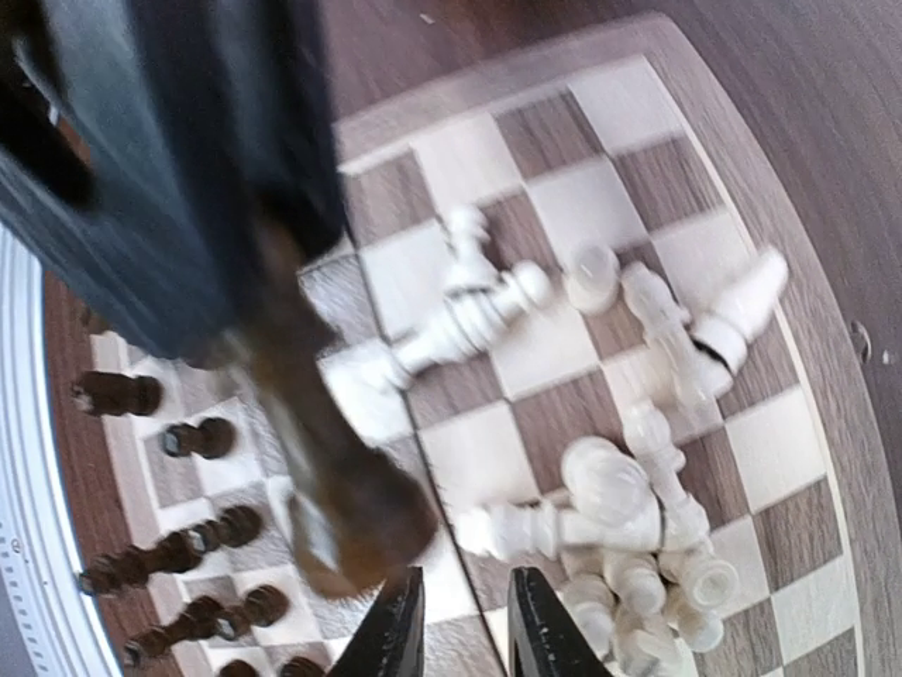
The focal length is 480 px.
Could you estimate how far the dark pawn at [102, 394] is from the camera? 0.137 metres.
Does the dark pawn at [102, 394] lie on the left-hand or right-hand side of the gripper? I'd say left.
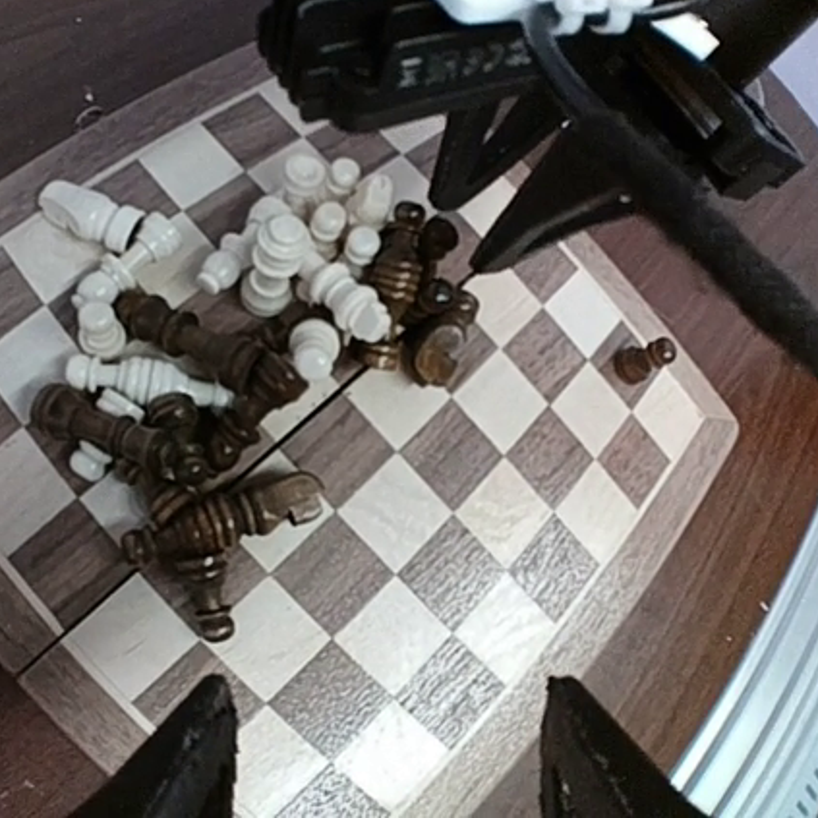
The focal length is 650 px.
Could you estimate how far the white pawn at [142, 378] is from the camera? 0.191 metres.
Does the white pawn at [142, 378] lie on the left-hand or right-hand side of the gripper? I'd say left.
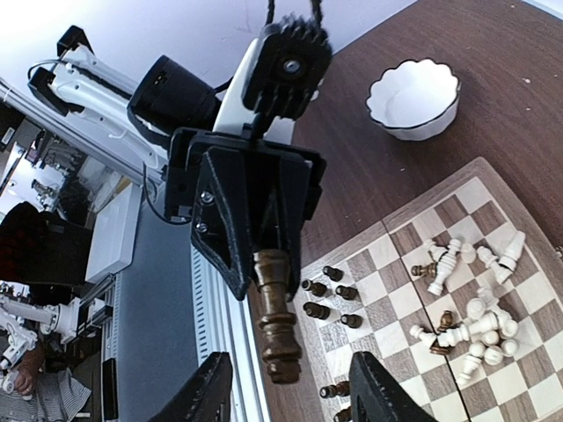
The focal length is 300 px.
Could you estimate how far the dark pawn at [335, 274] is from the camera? 0.330 metres.
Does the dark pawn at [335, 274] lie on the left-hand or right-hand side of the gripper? I'd say right.
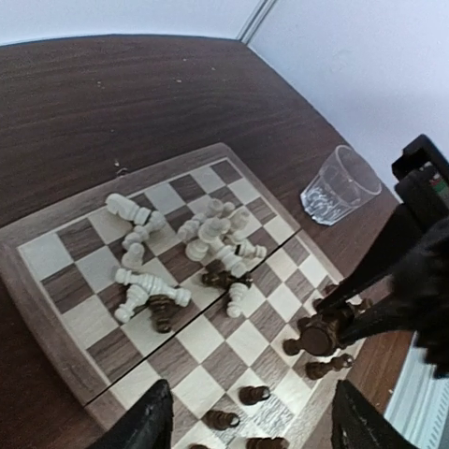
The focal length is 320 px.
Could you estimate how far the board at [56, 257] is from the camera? 0.204 metres.
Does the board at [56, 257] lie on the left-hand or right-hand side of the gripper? I'd say left.
